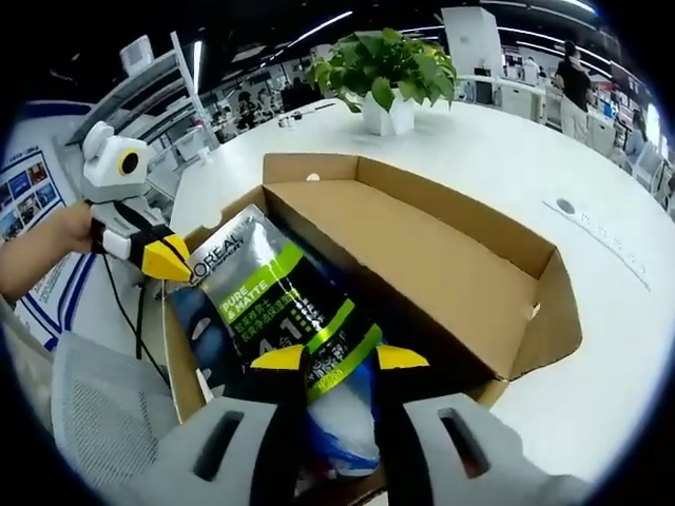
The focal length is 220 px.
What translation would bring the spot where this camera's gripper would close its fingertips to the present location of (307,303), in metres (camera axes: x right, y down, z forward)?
(-0.031, -0.021, 0.010)

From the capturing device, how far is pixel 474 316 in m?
0.100

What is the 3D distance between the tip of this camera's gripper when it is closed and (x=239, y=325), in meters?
0.080

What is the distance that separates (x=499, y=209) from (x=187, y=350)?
395 millimetres

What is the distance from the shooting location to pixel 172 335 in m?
0.136

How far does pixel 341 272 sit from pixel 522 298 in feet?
0.474

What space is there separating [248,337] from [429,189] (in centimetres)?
23.9

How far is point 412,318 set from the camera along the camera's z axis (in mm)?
111

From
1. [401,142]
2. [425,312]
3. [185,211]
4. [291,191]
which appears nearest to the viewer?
[425,312]

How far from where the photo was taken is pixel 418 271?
0.133 m

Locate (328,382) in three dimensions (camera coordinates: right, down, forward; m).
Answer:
(-0.006, 0.081, 0.119)

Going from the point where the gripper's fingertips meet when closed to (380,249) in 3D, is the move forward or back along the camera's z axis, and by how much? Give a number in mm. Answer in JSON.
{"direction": "forward", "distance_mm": 23}

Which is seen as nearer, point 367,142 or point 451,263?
point 451,263

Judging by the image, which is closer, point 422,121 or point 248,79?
point 422,121

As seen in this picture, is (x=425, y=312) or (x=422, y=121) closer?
(x=425, y=312)

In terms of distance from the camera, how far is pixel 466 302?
111 millimetres

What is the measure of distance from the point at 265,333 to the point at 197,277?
0.082m

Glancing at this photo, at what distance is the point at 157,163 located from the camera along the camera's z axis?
1.472 meters

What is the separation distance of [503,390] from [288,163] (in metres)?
0.300

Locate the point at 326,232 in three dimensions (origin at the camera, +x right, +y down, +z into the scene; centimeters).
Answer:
(-0.9, -1.2, 16.0)

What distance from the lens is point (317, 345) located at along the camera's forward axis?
12.6 cm

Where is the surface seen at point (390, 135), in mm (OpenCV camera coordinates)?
(135, -296, 512)

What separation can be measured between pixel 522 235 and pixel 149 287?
8.739ft

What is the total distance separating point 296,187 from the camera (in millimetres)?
258

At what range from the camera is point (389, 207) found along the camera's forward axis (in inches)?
9.65

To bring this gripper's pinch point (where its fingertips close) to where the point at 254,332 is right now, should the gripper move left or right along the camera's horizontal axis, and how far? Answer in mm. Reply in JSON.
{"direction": "left", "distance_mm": 67}

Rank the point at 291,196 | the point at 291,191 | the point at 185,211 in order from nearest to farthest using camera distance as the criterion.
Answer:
1. the point at 291,196
2. the point at 291,191
3. the point at 185,211
